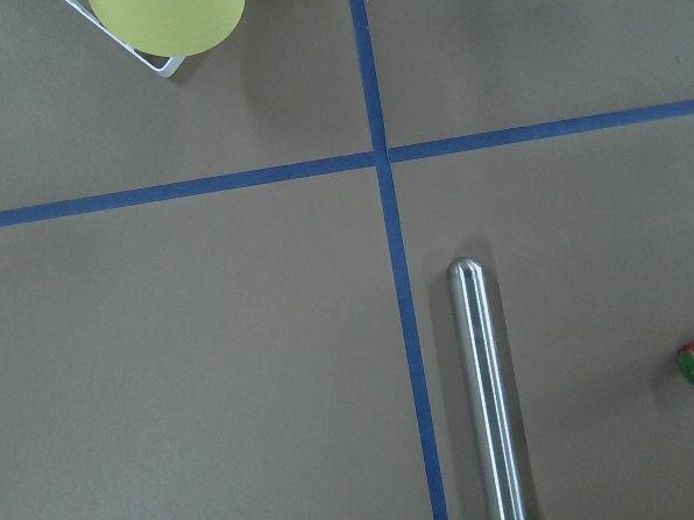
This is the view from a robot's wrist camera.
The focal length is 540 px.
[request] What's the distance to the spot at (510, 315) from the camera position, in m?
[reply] 0.357 m
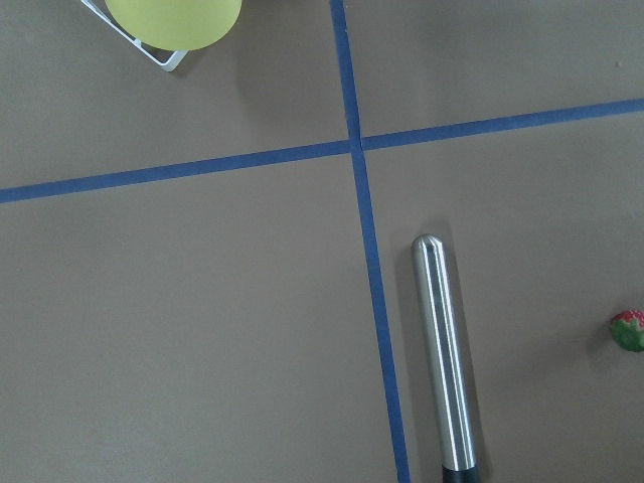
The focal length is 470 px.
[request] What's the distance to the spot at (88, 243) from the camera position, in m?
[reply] 0.344 m
